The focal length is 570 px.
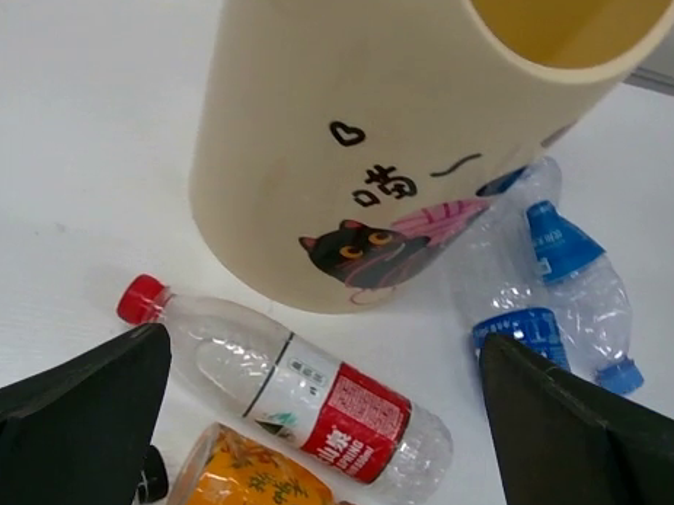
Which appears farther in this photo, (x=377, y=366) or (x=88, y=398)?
(x=377, y=366)

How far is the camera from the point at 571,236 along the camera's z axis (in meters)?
0.460

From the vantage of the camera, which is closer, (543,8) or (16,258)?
(543,8)

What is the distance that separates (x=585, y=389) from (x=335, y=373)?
0.849 ft

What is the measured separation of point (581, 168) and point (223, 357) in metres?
0.435

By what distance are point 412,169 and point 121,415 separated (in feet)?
0.606

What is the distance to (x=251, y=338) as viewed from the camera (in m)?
0.342

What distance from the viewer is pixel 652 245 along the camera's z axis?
0.575m

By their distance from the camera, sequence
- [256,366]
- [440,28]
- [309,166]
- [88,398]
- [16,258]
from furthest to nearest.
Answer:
[16,258] > [256,366] > [309,166] > [440,28] > [88,398]

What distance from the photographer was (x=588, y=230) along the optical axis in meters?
0.555

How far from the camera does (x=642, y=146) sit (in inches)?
25.19

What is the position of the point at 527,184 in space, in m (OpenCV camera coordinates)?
(0.160, -0.057, 0.480)

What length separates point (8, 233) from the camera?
1.251ft

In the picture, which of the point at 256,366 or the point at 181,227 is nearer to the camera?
the point at 256,366

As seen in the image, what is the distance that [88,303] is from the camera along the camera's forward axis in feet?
1.240

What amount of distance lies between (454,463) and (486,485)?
2.9cm

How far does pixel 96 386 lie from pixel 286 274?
274 millimetres

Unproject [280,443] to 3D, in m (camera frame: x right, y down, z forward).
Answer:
(-0.038, 0.128, 0.378)

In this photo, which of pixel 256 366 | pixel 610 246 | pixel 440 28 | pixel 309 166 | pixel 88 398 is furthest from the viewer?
pixel 610 246

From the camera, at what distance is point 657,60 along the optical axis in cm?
71.0

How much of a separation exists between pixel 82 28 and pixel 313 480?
1.301 feet

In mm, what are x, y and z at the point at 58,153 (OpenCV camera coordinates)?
(-201, -71, 417)

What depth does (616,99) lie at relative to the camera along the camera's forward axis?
2.173 feet
